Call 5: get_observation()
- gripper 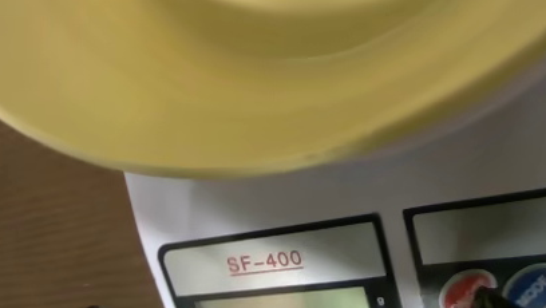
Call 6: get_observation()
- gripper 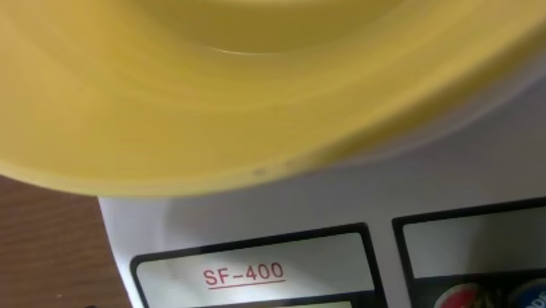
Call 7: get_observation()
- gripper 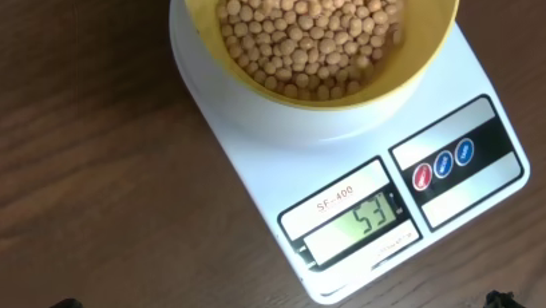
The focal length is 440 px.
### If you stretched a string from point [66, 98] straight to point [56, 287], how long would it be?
roughly 11.1cm

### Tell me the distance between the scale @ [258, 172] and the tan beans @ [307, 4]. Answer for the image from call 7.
roughly 9.0cm

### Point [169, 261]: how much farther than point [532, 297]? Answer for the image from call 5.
roughly 3.2cm

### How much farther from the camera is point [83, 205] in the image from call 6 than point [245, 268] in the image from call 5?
3.1cm

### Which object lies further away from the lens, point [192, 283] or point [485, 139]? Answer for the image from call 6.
point [192, 283]

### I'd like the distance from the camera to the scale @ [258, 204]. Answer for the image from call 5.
roughly 11.6cm

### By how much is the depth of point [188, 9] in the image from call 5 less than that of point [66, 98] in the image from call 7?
17.0cm

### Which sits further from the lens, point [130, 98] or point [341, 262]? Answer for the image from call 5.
point [341, 262]

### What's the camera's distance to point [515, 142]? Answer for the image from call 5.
roughly 9.3cm

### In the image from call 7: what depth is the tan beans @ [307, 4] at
roughly 21.9cm

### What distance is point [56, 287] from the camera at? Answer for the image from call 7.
roughly 25.4cm

